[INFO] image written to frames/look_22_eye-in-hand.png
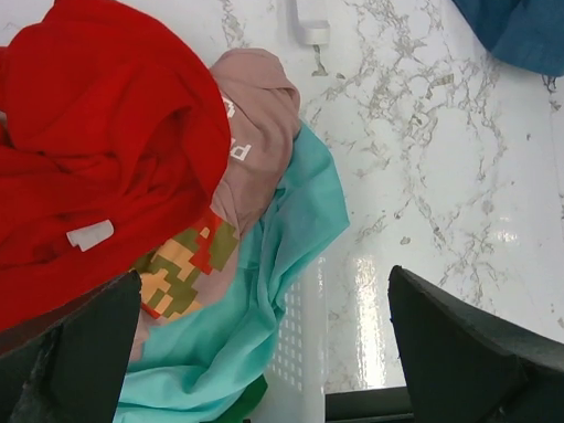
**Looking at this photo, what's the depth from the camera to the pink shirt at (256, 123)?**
29.1 cm from the camera.

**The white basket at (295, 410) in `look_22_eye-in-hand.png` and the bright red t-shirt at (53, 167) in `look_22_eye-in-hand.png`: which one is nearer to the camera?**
Pretty sure it's the bright red t-shirt.

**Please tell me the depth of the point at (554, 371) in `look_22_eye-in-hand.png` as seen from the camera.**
About 6.4 cm from the camera.

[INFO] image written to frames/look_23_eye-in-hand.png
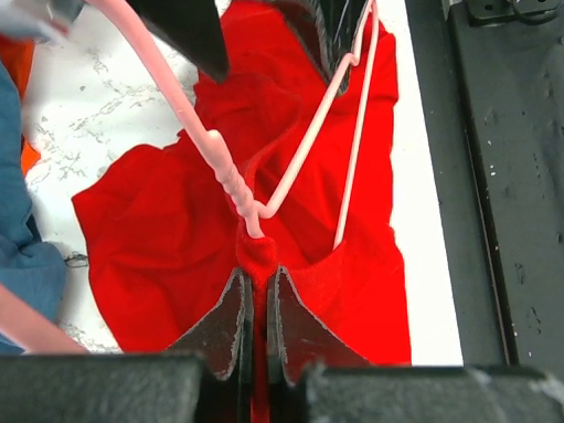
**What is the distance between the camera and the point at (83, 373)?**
It's 3.3 cm away.

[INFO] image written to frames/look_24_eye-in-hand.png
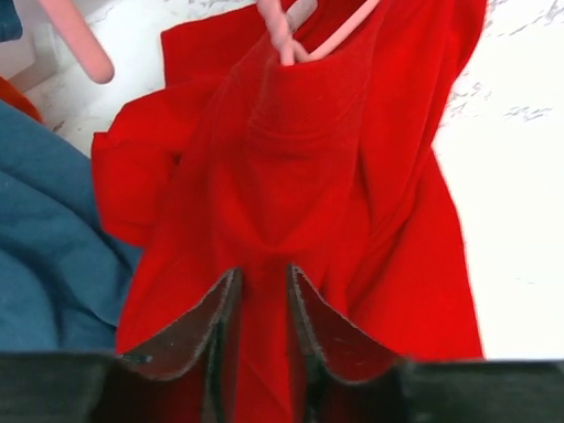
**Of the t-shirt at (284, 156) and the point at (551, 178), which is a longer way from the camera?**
The point at (551, 178) lies farther out.

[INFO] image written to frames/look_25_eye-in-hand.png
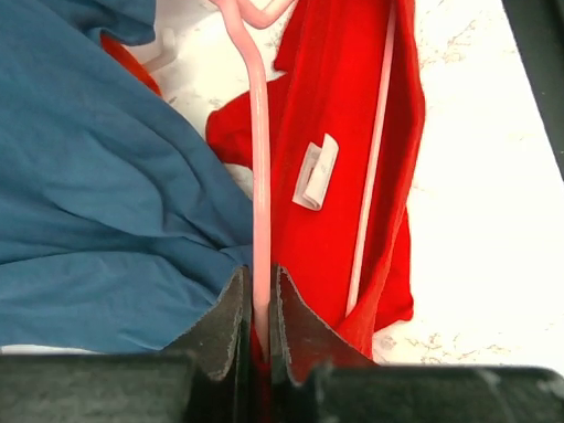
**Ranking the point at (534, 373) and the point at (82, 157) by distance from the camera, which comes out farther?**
The point at (82, 157) is further.

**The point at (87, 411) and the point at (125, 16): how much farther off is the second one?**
Estimated 38.3 cm.

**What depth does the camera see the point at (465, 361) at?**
About 36.2 cm.

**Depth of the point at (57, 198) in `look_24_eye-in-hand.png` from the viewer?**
Roughly 25.8 cm.

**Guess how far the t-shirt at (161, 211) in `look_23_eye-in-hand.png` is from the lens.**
Roughly 31.0 cm.

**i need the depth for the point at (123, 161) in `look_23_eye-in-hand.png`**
Its depth is about 35.1 cm.

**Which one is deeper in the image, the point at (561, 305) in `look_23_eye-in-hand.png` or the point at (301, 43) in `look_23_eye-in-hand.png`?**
Farther: the point at (561, 305) in `look_23_eye-in-hand.png`

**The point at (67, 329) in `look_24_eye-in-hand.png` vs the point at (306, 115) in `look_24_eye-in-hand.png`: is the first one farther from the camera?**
Yes

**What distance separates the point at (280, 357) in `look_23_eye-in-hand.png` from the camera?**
That's 7.5 cm.

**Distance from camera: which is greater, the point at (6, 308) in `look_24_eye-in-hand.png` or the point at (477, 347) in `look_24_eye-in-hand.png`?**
It's the point at (6, 308) in `look_24_eye-in-hand.png`.

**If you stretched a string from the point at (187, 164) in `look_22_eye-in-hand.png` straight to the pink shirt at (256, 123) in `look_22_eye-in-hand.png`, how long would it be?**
Best guess: 5.4 cm.

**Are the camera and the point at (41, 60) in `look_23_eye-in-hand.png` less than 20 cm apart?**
No

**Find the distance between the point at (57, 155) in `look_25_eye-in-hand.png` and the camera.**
About 39.2 cm from the camera.

